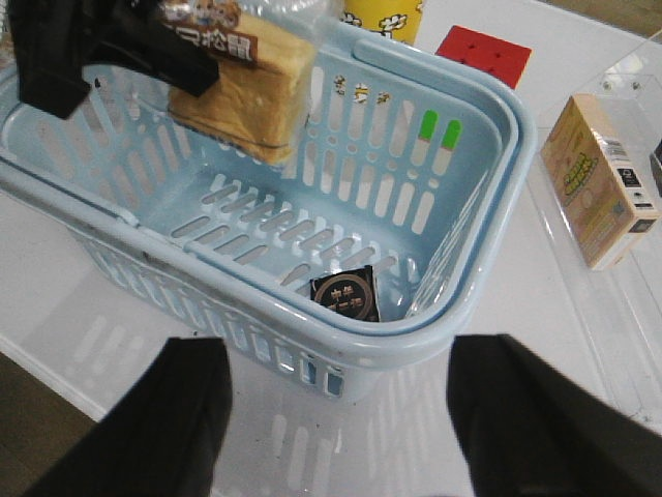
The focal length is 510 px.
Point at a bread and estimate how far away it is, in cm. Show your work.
Pixel: (253, 109)
Edge pixels: (223, 139), (276, 26)
Apparent size = √((276 − 223)² + (139 − 26)²) = 125 px
Actual size ≈ 7.8 cm
Distance from the camera = focal length × actual size ÷ apparent size = 510 × 7.8 ÷ 125 = 31.8 cm
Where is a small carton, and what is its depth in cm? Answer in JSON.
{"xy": [610, 209], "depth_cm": 44.9}
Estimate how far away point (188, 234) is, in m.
0.475
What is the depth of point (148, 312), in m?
0.435
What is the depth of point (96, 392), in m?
0.393
